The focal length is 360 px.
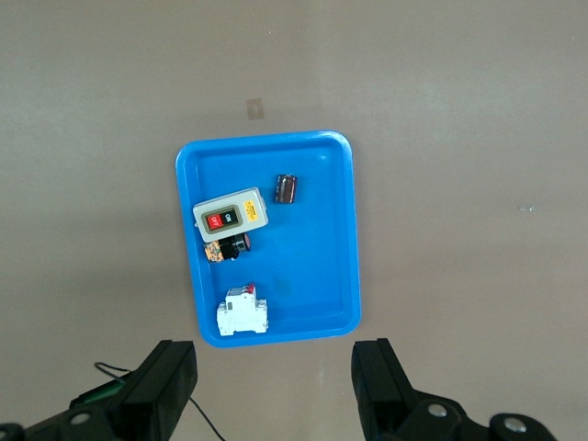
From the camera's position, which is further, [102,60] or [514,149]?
[514,149]

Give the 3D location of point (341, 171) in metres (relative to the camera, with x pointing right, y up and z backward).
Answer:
(0.068, 0.082, -0.550)

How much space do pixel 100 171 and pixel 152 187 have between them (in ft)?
0.267

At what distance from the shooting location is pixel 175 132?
1.788ft

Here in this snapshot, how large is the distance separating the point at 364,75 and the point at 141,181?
1.253ft

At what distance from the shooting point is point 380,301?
0.615m

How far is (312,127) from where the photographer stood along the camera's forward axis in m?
0.555

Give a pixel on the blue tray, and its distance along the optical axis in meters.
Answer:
(340, 230), 0.580 meters

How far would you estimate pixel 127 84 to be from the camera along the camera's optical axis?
0.529m

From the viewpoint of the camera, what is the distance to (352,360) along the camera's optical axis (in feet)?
0.597

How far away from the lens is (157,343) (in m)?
0.605

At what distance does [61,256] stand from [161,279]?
6.39 inches

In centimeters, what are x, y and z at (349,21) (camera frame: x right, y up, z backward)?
(7.9, 30.4, -53.0)

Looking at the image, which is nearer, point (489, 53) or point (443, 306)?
point (489, 53)

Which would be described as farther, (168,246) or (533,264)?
(533,264)

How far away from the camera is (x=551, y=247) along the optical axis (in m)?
0.614

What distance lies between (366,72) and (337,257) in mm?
296

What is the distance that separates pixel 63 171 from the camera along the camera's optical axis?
54.6 centimetres
